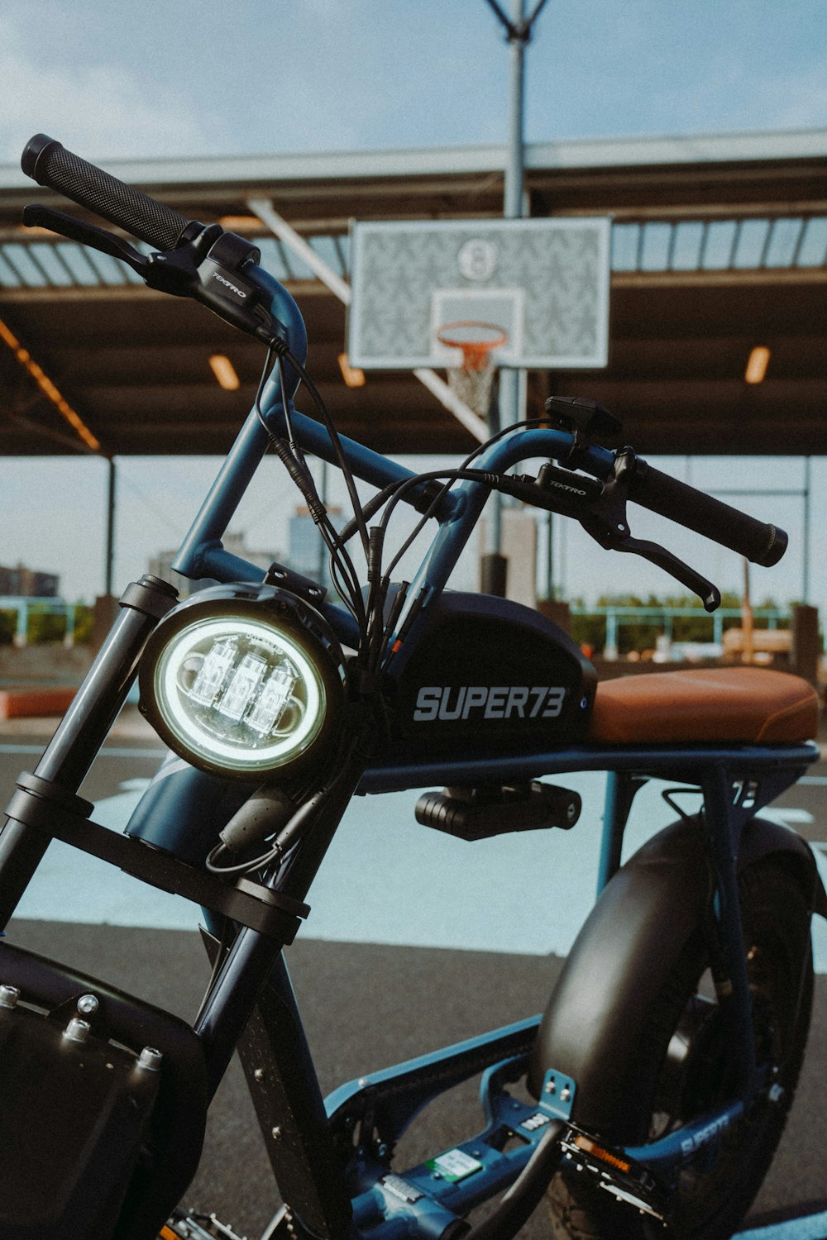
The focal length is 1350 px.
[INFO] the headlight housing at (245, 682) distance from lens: 96.4 centimeters
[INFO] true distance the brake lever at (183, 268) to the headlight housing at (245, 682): 32.2 centimeters
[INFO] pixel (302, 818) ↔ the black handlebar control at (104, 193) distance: 50.5 centimeters
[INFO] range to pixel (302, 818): 97.5 centimeters
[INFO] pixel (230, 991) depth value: 99.1 centimeters
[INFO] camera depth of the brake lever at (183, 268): 102.3 centimeters
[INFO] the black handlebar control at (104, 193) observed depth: 104.4 centimeters
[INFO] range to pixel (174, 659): 96.1 centimeters
